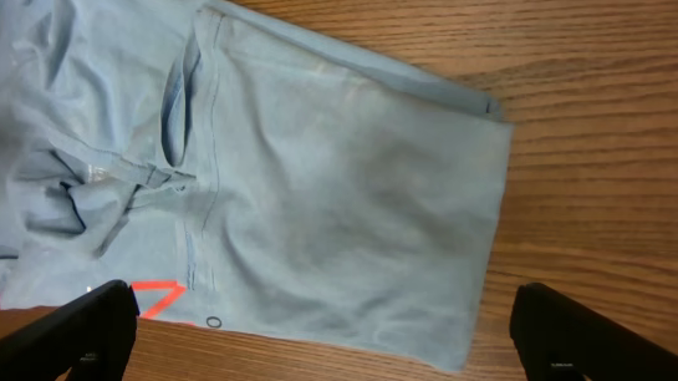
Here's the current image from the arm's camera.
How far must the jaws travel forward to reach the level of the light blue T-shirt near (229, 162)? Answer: about 8.3in
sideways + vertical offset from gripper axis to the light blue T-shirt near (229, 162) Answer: left: 2.9in; down: 2.5in
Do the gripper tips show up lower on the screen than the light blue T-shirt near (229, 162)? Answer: yes
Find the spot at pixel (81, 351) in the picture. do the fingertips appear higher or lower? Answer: higher
